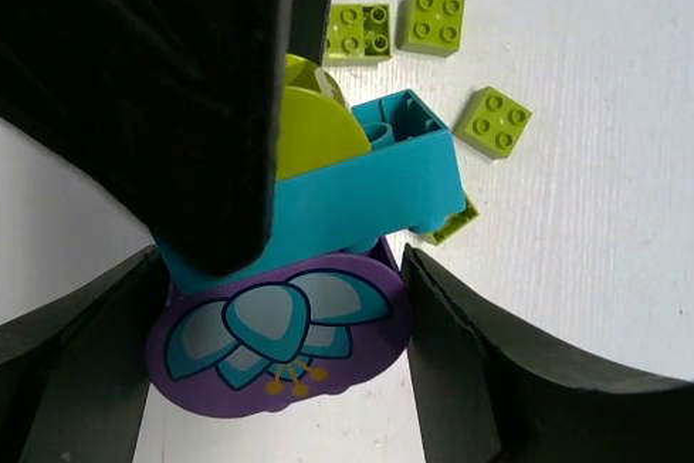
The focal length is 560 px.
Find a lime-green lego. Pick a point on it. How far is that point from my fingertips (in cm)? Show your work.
Where the fingertips would meet: pixel (284, 260), depth ≈ 14.9 cm
Lime-green lego: pixel (429, 27), depth ≈ 31.9 cm
Forward = object depth − fingertip depth = 31.9 − 14.9 = 17.0 cm
Right of the fingertips ≈ 7.6 cm
Down from the fingertips ≈ -11.5 cm
Total distance = √(forward² + right² + down²) = √(17.0² + 7.6² + (-11.5)²) = 21.9 cm
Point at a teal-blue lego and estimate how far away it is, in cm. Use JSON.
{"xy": [334, 208], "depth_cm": 11.4}
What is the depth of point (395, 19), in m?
0.34
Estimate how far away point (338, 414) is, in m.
0.34
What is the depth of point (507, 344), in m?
0.08
